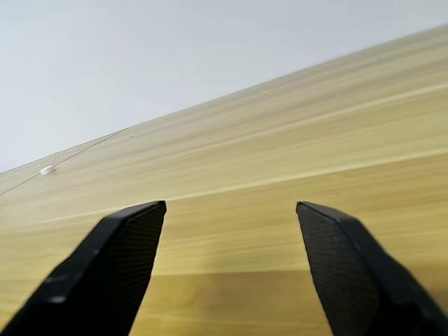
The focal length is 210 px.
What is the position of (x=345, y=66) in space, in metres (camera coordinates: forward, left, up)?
(0.395, -0.219, 0.215)

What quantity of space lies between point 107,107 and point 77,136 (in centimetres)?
15.4

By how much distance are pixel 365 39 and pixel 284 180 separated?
0.471 m

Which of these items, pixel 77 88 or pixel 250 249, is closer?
pixel 250 249

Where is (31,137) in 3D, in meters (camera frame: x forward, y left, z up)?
(0.666, 0.617, 0.140)

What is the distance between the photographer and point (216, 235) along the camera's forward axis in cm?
15.1

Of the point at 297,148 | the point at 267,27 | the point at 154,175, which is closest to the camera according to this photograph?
the point at 297,148

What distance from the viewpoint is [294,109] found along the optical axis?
310mm

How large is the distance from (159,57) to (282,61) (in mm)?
291

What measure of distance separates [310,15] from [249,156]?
395 mm

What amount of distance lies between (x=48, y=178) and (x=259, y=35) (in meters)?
0.577

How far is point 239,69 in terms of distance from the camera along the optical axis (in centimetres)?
51.0

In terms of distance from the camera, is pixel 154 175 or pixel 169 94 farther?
pixel 169 94

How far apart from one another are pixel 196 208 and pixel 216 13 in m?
0.463

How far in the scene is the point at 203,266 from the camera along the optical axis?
131 mm

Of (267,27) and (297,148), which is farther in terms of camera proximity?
(267,27)

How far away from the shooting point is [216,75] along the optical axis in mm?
524

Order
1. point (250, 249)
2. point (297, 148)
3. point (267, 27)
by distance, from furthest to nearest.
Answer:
point (267, 27), point (297, 148), point (250, 249)

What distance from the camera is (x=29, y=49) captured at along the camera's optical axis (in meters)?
0.519

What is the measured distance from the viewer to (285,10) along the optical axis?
0.433 metres

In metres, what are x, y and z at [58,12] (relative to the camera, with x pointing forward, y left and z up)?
(0.471, 0.384, 0.386)

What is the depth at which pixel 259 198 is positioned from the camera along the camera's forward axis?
0.169m

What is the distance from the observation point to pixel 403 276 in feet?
0.167
